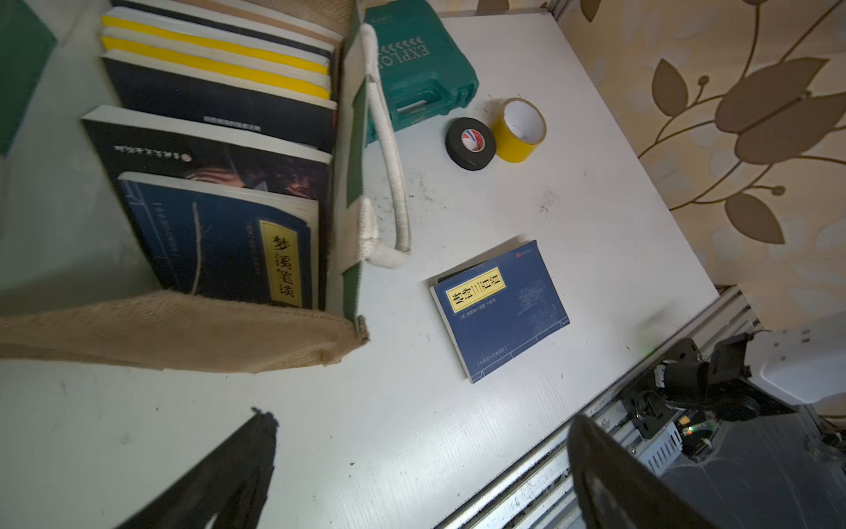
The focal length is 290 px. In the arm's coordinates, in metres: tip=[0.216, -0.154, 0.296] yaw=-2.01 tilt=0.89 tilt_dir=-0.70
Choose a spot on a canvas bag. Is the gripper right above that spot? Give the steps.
Canvas bag: at (165, 329)
Spot straight below the gripper: (349, 400)
Error right in the picture: about -0.110 m
Error up in the picture: about 0.038 m
Picture right, in the arm's axes = (cos(yaw), sin(yaw)) = (cos(-2.01), sin(-2.01)) = (-0.425, -0.905)
Picture up, in the arm's axes = (-sin(yaw), cos(yaw)) = (0.905, -0.425)
Move = error right * picture right + error up * picture up = -0.110 * (-0.425, -0.905) + 0.038 * (0.905, -0.425) = (0.081, 0.083) m
Target = tip + move = (0.216, -0.154) + (0.081, 0.083) = (0.297, -0.071) m
Distance to move = sqrt(0.081^2 + 0.083^2) = 0.116 m
Lined up (within 0.02 m)? 0.116 >= 0.02, so no
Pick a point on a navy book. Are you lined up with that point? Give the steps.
Navy book: at (157, 87)
Spot straight below the gripper: (349, 400)
Error right in the picture: about -0.160 m
Error up in the picture: about 0.193 m
Picture right, in the arm's axes = (cos(yaw), sin(yaw)) = (cos(-2.01), sin(-2.01)) = (-0.425, -0.905)
Picture up, in the arm's axes = (-sin(yaw), cos(yaw)) = (0.905, -0.425)
Move = error right * picture right + error up * picture up = -0.160 * (-0.425, -0.905) + 0.193 * (0.905, -0.425) = (0.243, 0.063) m
Target = tip + move = (0.216, -0.154) + (0.243, 0.063) = (0.459, -0.091) m
Distance to move = sqrt(0.243^2 + 0.063^2) = 0.251 m
Lined up (within 0.02 m)? 0.251 >= 0.02, so no
